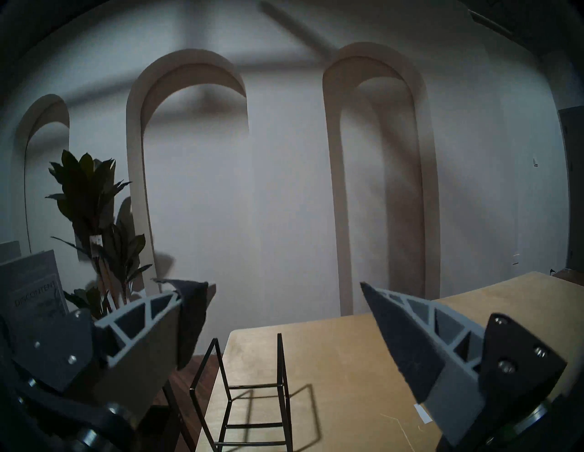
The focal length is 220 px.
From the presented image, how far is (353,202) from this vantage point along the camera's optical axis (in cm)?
163.4

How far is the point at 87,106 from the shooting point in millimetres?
1222

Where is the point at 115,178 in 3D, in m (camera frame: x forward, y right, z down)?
(1.290, -1.114, -0.300)

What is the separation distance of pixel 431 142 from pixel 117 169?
214.8 cm

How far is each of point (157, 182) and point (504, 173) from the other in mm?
2730

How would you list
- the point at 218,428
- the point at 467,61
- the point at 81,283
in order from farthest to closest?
the point at 467,61 → the point at 81,283 → the point at 218,428

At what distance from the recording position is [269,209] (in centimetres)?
140.1

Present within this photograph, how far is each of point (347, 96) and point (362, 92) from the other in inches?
4.88

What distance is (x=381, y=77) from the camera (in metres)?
1.573

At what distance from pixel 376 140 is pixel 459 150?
62.7 centimetres

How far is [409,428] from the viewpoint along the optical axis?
10.50 inches

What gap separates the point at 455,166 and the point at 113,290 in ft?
8.119

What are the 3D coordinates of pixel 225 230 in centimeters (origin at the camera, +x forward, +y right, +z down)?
(156.8, -45.1, 3.3)

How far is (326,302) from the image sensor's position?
1480mm

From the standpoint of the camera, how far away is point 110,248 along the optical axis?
1233 mm

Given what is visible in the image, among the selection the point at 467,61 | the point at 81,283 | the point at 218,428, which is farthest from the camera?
the point at 467,61

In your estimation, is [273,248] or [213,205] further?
[213,205]

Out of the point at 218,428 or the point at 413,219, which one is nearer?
the point at 218,428

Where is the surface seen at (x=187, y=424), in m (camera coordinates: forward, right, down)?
(0.988, -0.546, 1.072)

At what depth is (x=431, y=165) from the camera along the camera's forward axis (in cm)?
151.4

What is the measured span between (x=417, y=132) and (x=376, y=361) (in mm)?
1768

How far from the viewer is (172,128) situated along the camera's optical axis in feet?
4.846

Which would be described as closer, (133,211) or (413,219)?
(133,211)
